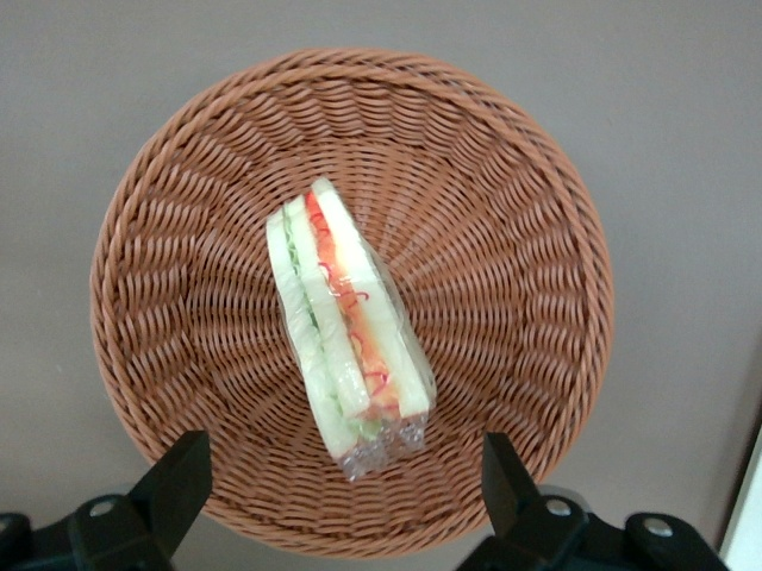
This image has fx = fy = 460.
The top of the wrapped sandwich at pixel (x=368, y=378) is 13.0 cm above the table.
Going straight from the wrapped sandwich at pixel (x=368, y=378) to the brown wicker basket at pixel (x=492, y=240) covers 14.1 cm.
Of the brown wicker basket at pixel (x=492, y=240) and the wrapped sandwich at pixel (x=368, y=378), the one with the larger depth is the brown wicker basket.
